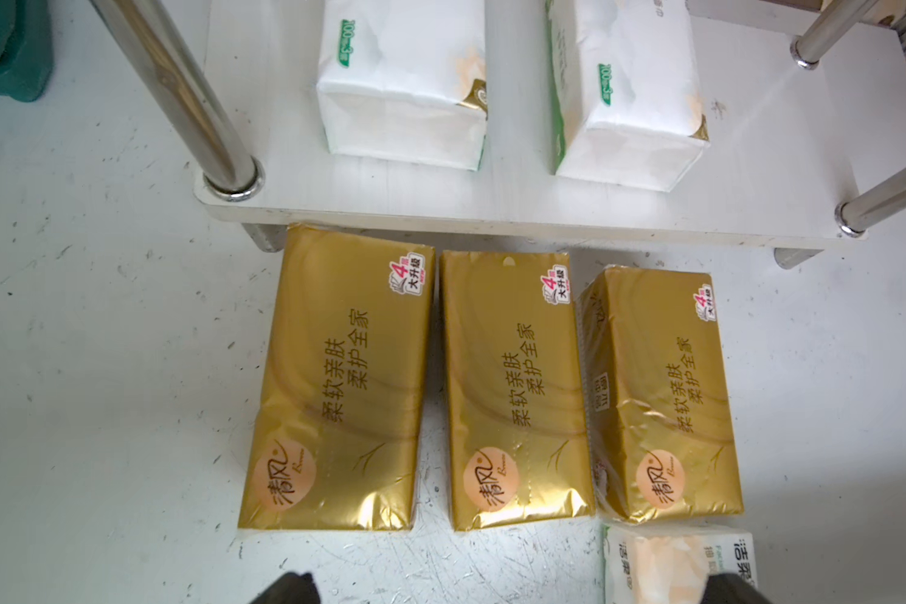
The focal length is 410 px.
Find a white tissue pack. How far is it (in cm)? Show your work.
Location: (401, 51)
Edge pixels: (317, 84), (484, 84)
Apparent size = 484 − 317 = 167 px
True size ≈ 8.5 cm
Distance = focal length × true size / apparent size = 410 × 8.5 / 167 = 20.9 cm
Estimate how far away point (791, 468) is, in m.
0.352
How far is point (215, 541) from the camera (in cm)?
24.8
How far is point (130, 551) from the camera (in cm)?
23.7
